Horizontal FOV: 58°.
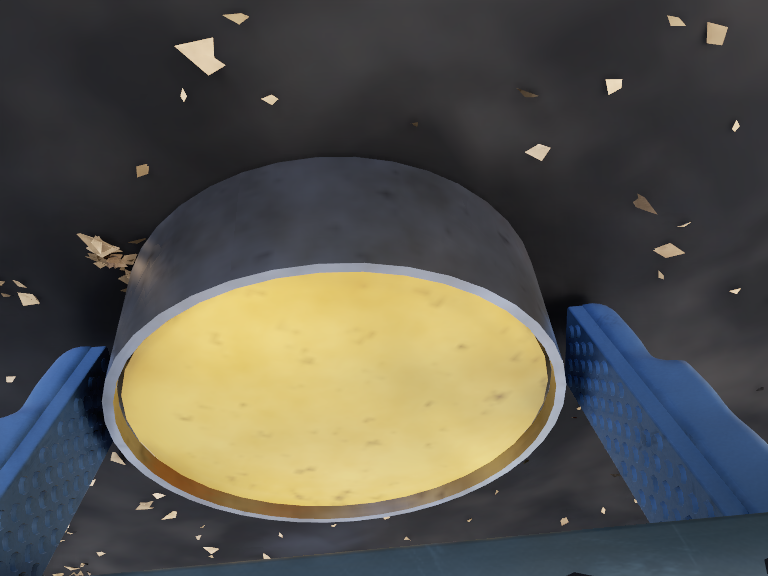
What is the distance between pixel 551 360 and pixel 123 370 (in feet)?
0.27

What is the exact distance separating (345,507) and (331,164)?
9.5 cm

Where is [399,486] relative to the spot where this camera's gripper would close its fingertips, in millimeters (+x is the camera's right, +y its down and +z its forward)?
(13, 32, 11)

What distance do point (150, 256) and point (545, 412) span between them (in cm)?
8.9

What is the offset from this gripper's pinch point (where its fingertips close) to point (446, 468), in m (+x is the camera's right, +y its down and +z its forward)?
(0.025, 0.026, 0.006)

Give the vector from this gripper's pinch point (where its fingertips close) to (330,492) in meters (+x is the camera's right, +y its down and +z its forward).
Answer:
(-0.004, 0.033, 0.010)

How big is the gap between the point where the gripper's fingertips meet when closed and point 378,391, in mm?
22

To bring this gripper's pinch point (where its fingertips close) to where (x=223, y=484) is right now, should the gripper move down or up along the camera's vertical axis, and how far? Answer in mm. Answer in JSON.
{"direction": "down", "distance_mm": 29}

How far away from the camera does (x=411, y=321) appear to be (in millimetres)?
127

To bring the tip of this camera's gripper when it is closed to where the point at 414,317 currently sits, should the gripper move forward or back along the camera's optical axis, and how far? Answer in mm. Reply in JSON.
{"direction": "back", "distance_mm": 36}

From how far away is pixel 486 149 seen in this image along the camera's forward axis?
132 millimetres

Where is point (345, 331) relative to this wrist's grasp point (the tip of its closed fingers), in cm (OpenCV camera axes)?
(0.3, -1.0, -3.5)

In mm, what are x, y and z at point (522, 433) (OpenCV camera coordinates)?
(32, 33, 159)

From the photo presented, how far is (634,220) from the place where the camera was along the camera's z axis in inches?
5.86

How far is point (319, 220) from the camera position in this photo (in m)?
0.12

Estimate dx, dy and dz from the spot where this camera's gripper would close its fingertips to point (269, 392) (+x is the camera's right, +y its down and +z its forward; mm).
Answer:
(-14, 4, -23)

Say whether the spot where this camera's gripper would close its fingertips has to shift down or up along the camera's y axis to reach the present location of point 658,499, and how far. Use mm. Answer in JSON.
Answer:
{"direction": "down", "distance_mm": 18}

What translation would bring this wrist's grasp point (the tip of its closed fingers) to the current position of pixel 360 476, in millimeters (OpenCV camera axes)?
(4, 28, 6)

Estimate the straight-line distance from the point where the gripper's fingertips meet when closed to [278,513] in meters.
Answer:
0.04

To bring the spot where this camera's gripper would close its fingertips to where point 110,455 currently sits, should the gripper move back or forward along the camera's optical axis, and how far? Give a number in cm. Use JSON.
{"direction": "forward", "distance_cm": 3.8}
